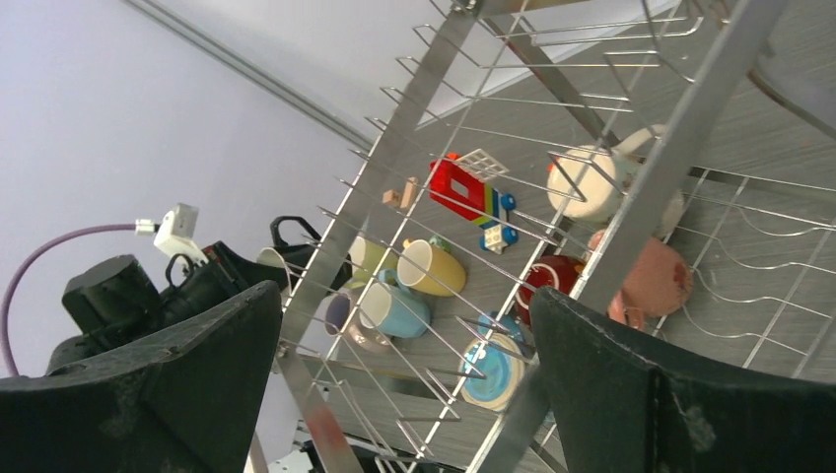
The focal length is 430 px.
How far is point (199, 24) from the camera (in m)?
0.888
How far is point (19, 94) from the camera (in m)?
0.701
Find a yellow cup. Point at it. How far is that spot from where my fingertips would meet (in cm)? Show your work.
Where the fingertips would meet: at (404, 293), depth ≈ 14.9 cm
Yellow cup: at (434, 258), depth ≈ 68.3 cm
Ahead = object depth - fingertip depth = 68.3 - 14.9 = 53.4 cm
Right of the fingertips ≈ 3.7 cm
Down from the fingertips ≈ 0.9 cm
Total distance = √(ahead² + right² + down²) = √(53.4² + 3.7² + 0.9²) = 53.5 cm
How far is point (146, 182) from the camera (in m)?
0.813
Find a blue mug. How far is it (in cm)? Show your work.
Pixel: (392, 309)
Opposite edges: (368, 287), (417, 336)
Span in the image = √((417 - 368)² + (336 - 287)²) = 69 px
Real span ≈ 12.2 cm
Depth = focal length · real span / span in the image = 430 · 12.2 / 69 = 76.0 cm
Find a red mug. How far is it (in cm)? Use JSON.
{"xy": [555, 270], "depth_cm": 47.8}
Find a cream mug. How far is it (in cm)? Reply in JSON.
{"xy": [593, 211], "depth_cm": 41.1}
